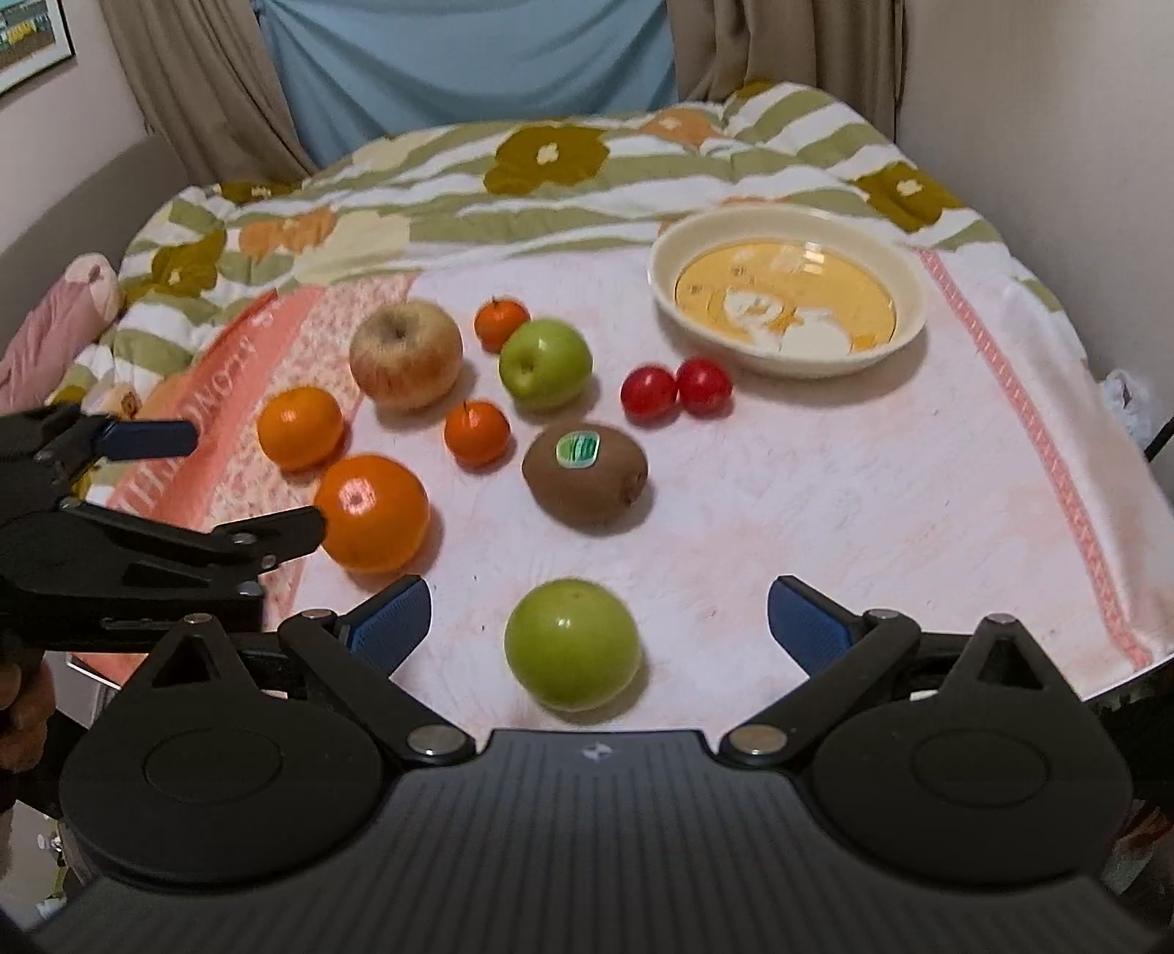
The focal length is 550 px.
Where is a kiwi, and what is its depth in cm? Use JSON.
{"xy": [585, 472], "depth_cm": 25.5}
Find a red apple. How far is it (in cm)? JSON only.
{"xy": [650, 389], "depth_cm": 30.3}
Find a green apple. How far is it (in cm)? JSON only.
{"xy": [572, 641], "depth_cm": 19.1}
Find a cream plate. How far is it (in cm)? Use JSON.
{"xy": [789, 289], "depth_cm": 37.3}
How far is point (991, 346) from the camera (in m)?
0.324
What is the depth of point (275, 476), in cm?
32.7
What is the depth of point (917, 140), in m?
1.104
